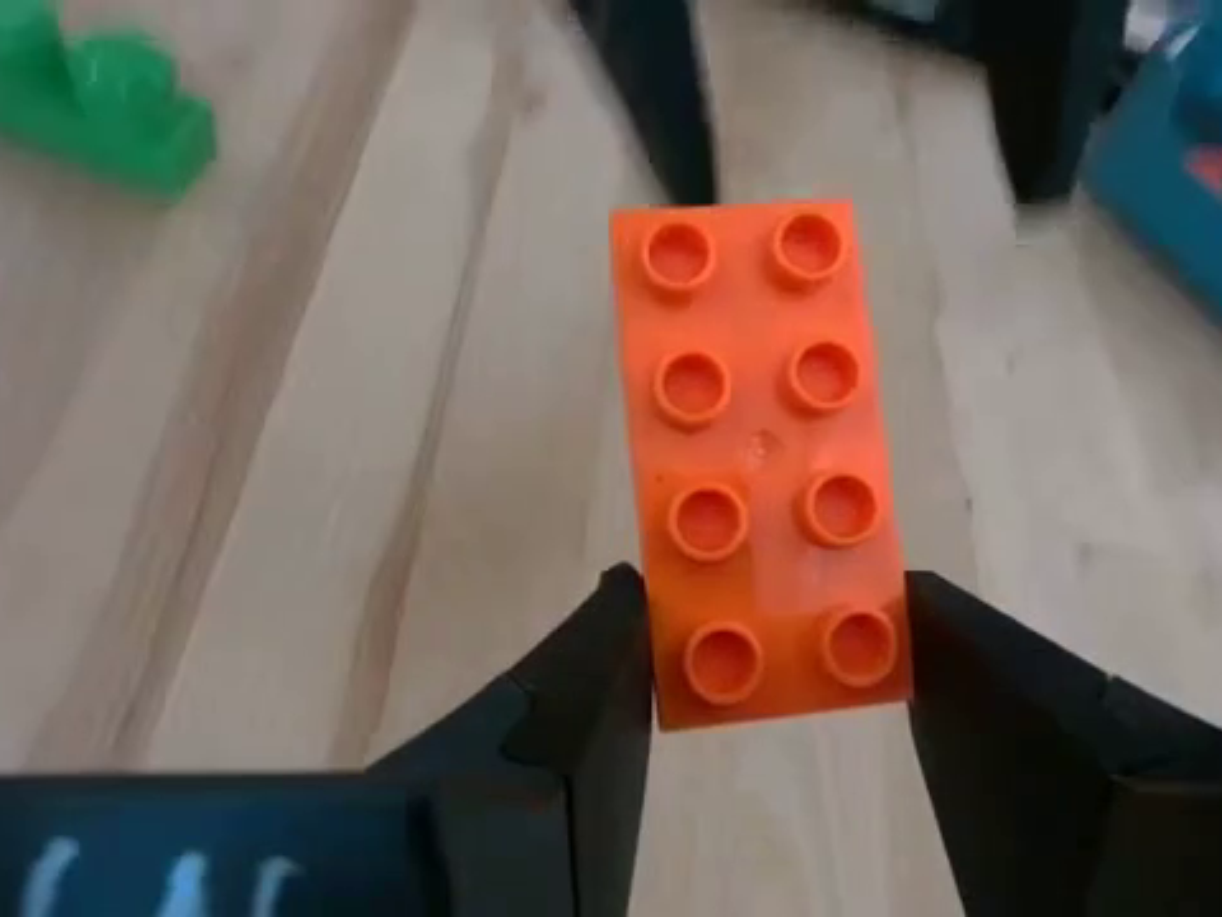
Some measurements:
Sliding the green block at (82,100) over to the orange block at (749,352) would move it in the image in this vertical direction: down.
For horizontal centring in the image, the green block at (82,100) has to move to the right.
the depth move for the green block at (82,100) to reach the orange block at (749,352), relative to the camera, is closer
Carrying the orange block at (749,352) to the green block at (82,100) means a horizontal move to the left in the frame.
